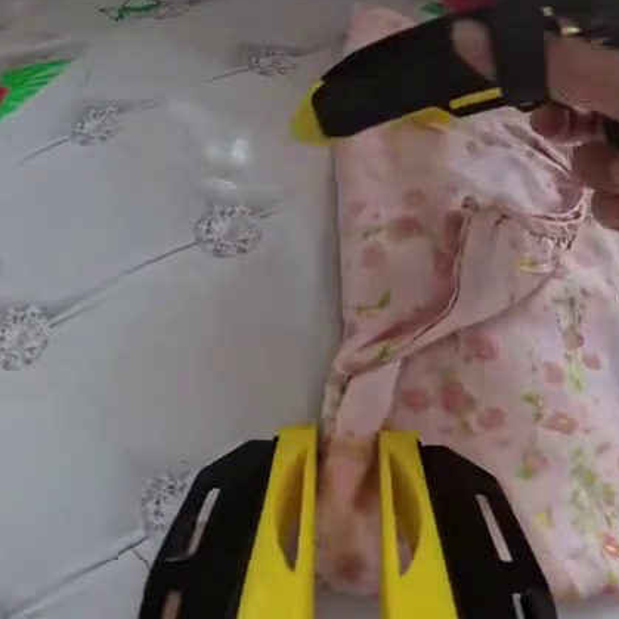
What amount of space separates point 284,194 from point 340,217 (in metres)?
0.036

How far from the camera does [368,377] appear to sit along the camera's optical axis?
163mm

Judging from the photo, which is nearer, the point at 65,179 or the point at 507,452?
the point at 507,452

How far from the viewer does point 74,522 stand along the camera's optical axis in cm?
14.6

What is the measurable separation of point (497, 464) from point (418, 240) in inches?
4.43

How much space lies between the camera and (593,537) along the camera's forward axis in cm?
14.8

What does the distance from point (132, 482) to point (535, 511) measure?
0.184 metres

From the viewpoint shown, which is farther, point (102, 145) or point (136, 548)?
point (102, 145)

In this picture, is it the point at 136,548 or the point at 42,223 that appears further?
the point at 42,223

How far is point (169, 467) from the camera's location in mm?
161

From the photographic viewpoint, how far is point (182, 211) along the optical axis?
21.4 cm

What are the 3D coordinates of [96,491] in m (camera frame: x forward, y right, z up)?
(0.153, -0.094, -0.071)

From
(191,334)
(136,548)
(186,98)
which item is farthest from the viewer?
(186,98)

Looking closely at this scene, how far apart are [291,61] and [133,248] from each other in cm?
17.3

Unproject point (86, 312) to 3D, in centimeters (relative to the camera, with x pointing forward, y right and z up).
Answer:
(18.7, -10.7, 0.4)

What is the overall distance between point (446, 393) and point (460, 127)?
174 mm

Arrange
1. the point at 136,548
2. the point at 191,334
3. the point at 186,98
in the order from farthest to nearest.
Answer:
the point at 186,98, the point at 191,334, the point at 136,548

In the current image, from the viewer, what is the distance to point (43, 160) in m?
0.222

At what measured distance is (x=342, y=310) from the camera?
0.199m

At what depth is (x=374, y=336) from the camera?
170 mm

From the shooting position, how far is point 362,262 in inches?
7.37

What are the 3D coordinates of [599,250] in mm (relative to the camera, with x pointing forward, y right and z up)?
(230, 182, 49)

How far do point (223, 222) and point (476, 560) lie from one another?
190 millimetres
